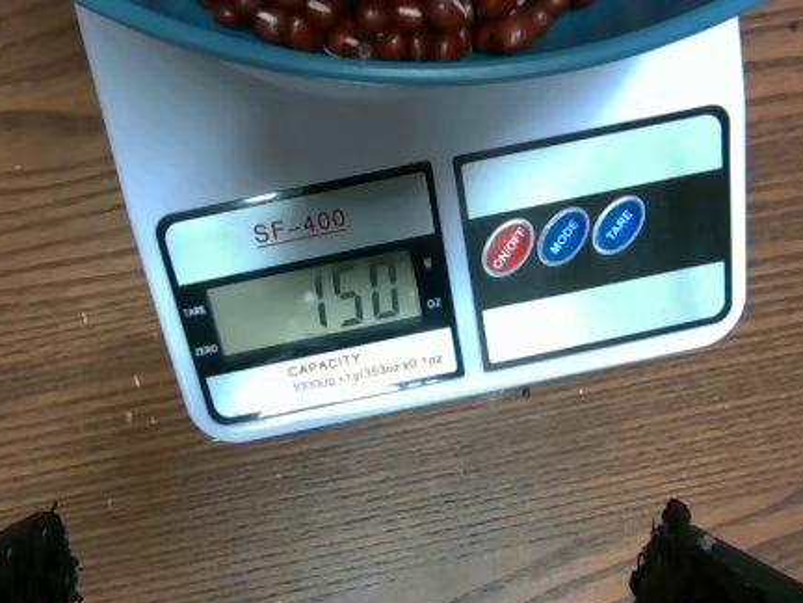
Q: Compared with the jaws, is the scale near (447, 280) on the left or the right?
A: right
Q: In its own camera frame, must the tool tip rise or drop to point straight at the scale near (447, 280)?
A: up
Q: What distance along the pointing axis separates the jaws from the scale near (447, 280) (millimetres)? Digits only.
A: 74
